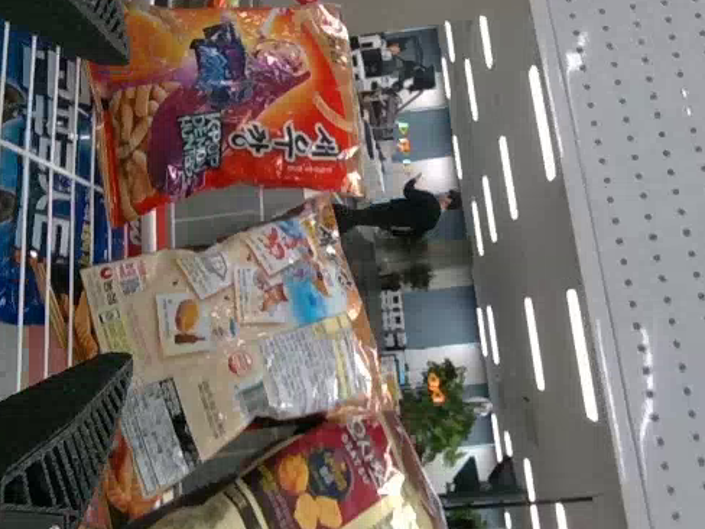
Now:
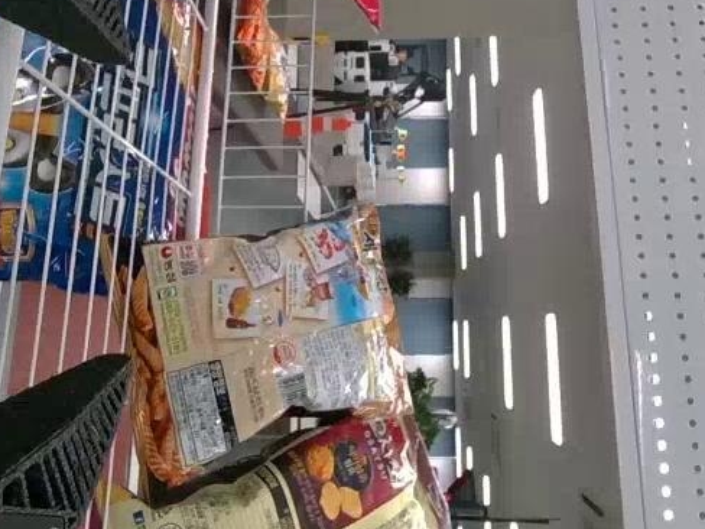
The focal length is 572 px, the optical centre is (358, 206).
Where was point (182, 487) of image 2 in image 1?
[148, 516]
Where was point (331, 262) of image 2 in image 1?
[283, 262]
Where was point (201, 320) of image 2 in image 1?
[148, 339]
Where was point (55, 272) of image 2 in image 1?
[0, 307]
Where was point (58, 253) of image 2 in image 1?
[2, 287]
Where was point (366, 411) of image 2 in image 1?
[342, 412]
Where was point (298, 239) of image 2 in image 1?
[245, 242]
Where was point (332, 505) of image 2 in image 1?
[309, 517]
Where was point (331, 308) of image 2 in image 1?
[287, 310]
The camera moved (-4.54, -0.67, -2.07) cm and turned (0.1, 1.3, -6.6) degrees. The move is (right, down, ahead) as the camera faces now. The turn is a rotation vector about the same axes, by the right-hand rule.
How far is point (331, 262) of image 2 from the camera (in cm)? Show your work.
Match in image 1: (283, 262)
Lens distortion: small
Corrected for the turn = (283, 262) rotated by (-0.1, -1.3, 6.6) degrees = (264, 253)
Parallax in x = 264 − 331 = -67 px
Pixels from centre = 264 − 358 = -94 px
Depth = (focal length × move right − pixels from centre × move ahead) ÷ parallax = (572 × (-4.54) − (-94) × (-2.07)) ÷ (-67) = (-2596.88 − 194.58) ÷ (-67) = -2791.46 ÷ (-67) = 41.7 cm
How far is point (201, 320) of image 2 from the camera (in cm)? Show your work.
Match in image 1: (148, 339)
Lens distortion: small
Corrected for the turn = (148, 339) rotated by (-0.1, -1.3, 6.6) degrees = (119, 315)
Parallax in x = 119 − 201 = -82 px
Pixels from centre = 119 − 358 = -239 px
Depth = (focal length × move right − pixels from centre × move ahead) ÷ parallax = (572 × (-4.54) − (-239) × (-2.07)) ÷ (-82) = (-2596.88 − 494.73) ÷ (-82) = -3091.61 ÷ (-82) = 37.7 cm
